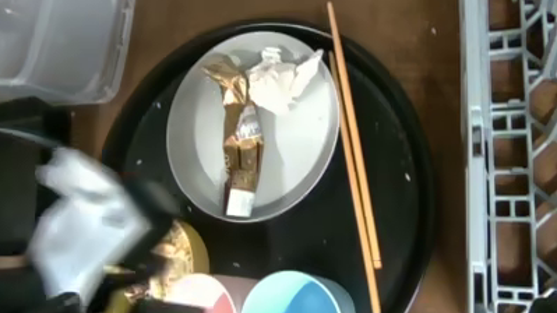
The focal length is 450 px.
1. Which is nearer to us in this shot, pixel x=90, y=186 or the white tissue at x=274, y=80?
pixel x=90, y=186
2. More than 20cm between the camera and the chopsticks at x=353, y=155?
Yep
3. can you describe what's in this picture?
a round black tray holds a grey dish with a gold-brown wrapper and a white tissue in it, next to wooden chopsticks and a couple of colourful cups, with a clear container and a grey slotted rack at the sides.
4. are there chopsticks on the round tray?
yes, there are chopsticks lying on the tray.
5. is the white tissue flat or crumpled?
crumpled up
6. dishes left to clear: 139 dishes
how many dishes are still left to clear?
there are 139 dishes left to clear.
